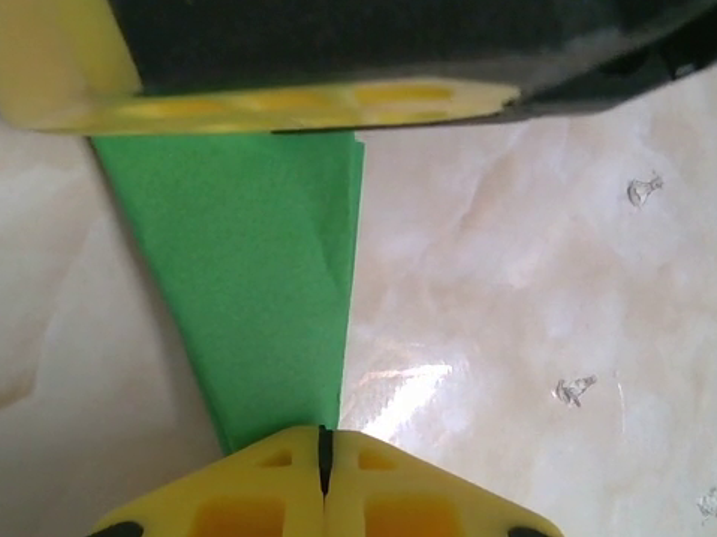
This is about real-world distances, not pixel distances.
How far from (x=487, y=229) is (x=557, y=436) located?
0.151 feet

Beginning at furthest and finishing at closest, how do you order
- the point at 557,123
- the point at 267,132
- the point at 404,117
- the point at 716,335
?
1. the point at 716,335
2. the point at 557,123
3. the point at 267,132
4. the point at 404,117

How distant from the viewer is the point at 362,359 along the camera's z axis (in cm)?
10.5

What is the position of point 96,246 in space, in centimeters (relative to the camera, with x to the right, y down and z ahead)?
(-3.8, -0.3, 8.3)

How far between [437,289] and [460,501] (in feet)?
0.16

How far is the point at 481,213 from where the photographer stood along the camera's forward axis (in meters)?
0.12

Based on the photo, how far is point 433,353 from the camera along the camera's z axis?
11.2 cm

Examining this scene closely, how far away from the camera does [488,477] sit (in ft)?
0.38

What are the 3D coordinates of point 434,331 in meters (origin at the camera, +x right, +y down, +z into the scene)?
(0.014, 0.012, 0.113)

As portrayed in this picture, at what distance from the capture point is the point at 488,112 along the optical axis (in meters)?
0.07

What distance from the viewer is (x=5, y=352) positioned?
76mm

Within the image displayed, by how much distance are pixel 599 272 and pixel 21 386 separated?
0.12m

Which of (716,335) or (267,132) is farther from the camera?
(716,335)

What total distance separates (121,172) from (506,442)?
3.46 inches

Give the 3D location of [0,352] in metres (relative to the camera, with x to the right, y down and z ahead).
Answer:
(-0.048, 0.011, 0.076)

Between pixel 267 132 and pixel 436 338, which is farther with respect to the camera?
pixel 436 338

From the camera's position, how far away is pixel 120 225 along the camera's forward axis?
0.279 feet

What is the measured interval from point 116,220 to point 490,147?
0.249 ft

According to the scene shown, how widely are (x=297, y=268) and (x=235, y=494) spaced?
3.6 cm

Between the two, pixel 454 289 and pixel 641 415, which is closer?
pixel 454 289

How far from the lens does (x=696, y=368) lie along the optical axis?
153 mm

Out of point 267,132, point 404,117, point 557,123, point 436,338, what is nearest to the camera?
point 404,117

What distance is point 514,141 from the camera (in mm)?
127
